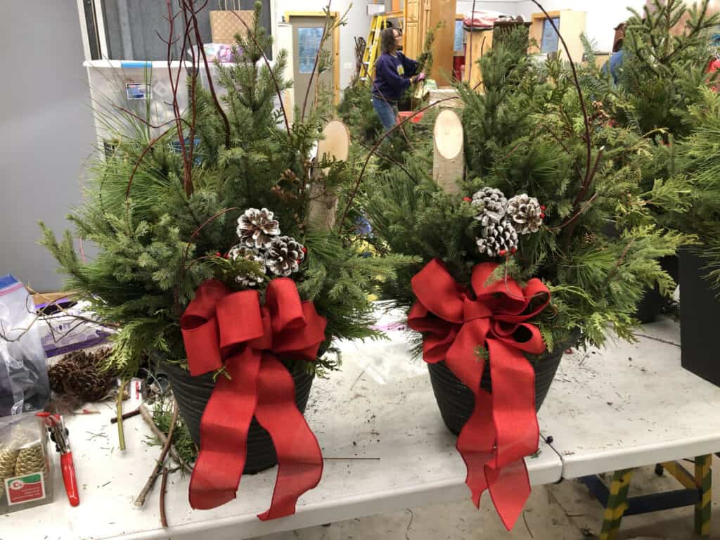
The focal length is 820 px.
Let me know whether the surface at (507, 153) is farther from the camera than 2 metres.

No.

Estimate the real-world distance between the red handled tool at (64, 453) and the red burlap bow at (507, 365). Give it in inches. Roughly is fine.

About 35 inches, straight-line.

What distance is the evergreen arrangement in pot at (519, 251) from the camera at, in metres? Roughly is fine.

It's about 1.56 metres away.

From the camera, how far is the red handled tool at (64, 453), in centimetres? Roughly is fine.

Approximately 162 centimetres.

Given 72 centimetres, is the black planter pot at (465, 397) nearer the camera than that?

No.

